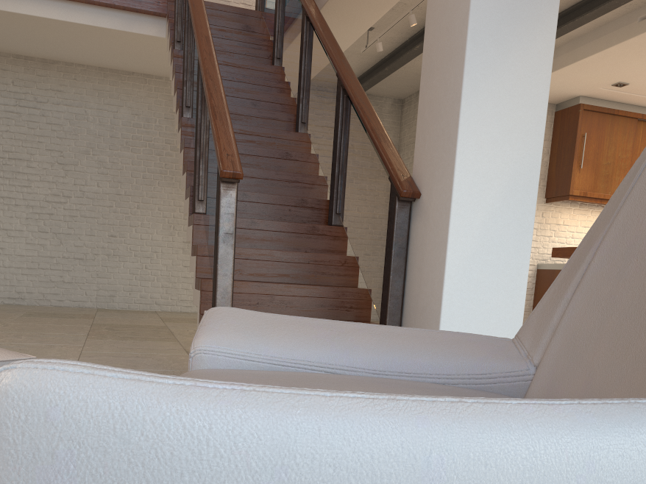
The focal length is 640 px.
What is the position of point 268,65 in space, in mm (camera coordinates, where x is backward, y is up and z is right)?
(-6217, 1547, -496)

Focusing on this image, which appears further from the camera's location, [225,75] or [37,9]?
[37,9]

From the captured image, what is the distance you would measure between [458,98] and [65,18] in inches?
199

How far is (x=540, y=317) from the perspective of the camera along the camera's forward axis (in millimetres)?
1178

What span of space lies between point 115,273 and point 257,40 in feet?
10.9

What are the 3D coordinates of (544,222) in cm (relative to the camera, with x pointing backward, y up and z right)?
(-820, 22, 274)

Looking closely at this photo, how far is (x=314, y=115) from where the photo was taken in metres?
5.04

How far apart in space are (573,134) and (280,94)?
377 cm

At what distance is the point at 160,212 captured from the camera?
8314mm

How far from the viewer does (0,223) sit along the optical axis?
25.4 feet

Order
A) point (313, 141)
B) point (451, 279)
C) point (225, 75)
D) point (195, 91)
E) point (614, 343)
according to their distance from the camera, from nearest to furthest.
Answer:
point (614, 343) < point (451, 279) < point (195, 91) < point (313, 141) < point (225, 75)

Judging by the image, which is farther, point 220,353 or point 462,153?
point 462,153

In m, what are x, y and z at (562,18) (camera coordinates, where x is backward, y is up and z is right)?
(-6.30, 1.95, 2.14)

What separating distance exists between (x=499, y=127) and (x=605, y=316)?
7.30ft

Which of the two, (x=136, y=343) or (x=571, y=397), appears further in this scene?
(x=136, y=343)

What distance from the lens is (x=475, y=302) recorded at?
9.95 feet

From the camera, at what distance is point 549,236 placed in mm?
8229

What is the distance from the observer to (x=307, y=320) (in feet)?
4.38

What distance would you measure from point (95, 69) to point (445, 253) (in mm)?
6428

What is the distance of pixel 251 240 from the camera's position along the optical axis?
4.08 metres

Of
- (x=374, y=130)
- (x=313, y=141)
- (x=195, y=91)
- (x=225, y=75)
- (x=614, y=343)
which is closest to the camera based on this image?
(x=614, y=343)

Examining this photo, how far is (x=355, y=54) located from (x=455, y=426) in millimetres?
7575

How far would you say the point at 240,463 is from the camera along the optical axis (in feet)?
1.32
